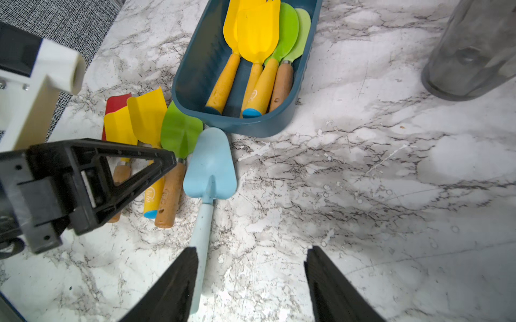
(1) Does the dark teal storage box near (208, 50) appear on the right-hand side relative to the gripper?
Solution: No
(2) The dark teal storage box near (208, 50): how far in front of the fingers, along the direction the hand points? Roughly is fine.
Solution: 25 centimetres
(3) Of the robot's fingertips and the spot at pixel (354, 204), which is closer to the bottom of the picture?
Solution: The robot's fingertips
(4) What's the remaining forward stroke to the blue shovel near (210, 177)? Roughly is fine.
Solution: 14 centimetres
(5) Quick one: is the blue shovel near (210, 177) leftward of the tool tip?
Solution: Yes
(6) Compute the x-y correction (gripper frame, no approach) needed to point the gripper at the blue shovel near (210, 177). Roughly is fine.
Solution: Left: 5 centimetres, then down: 4 centimetres
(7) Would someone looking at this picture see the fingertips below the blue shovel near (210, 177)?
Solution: Yes
